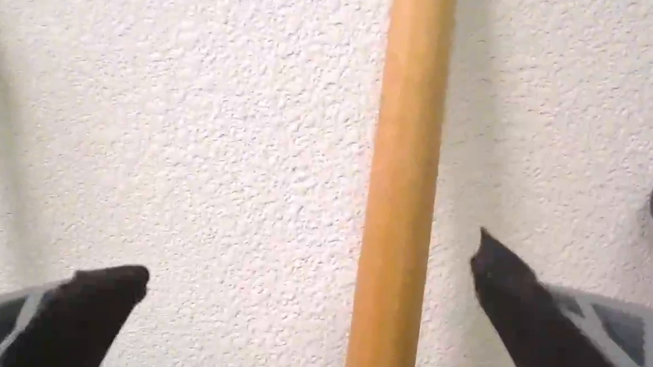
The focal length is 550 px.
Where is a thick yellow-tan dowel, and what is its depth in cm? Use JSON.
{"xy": [395, 245], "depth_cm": 23.6}
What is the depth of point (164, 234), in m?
0.328
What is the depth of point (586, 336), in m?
0.078
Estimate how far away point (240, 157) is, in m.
0.314
